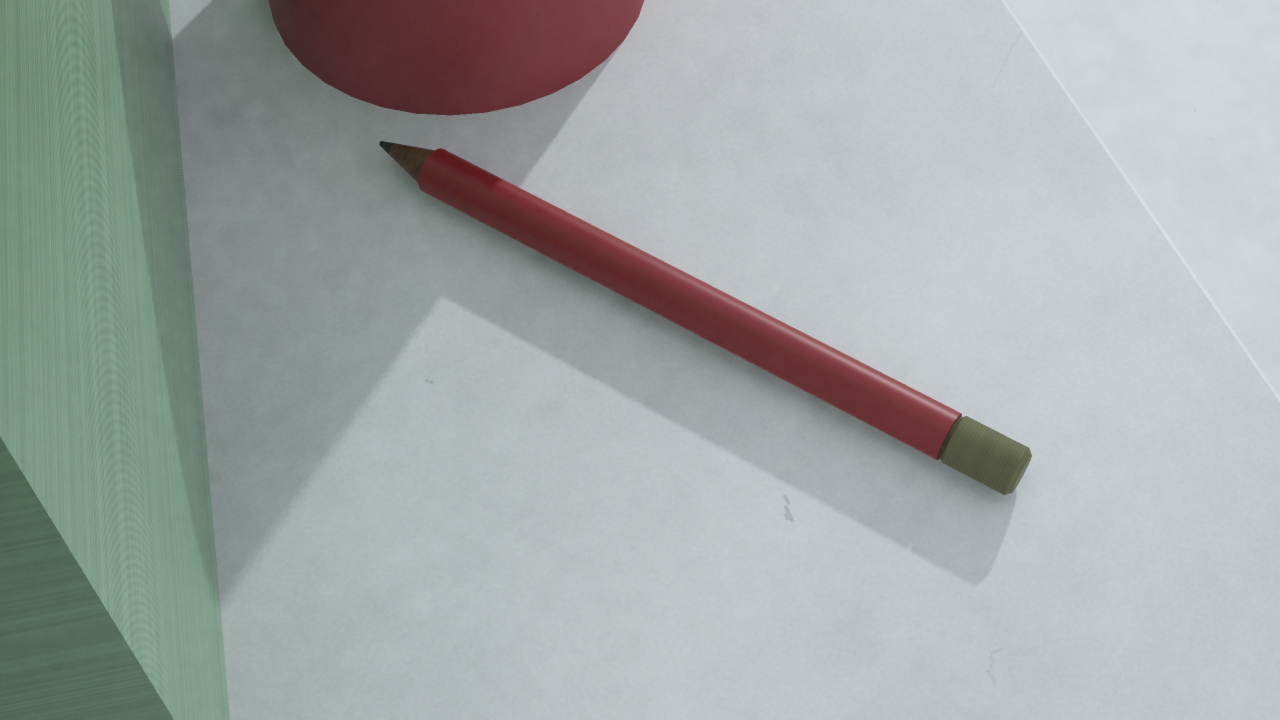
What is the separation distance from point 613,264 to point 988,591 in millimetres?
93

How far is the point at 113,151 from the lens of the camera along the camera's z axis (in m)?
0.265

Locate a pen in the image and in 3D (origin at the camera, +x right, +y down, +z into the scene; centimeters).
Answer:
(720, 318), at (1.5, -0.8, 31.3)

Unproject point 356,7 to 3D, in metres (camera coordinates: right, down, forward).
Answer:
(-0.056, -0.070, 0.331)

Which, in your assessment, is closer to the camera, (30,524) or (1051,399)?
(30,524)

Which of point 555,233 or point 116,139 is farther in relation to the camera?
point 555,233

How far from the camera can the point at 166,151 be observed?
325 millimetres

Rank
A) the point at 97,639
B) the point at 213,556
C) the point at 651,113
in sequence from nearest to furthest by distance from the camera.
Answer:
the point at 97,639 → the point at 213,556 → the point at 651,113

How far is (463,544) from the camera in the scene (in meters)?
0.296

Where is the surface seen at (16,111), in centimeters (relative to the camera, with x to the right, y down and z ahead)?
(-7.6, -3.0, 20.2)

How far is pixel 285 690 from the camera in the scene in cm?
28.1

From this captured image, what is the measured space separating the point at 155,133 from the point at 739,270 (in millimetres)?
115

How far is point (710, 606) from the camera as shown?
28.9 cm

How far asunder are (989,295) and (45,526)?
19.8 cm

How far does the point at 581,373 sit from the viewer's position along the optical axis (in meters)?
0.316

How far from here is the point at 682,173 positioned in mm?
344

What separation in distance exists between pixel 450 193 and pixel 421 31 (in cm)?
3.3

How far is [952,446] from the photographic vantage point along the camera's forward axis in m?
0.298
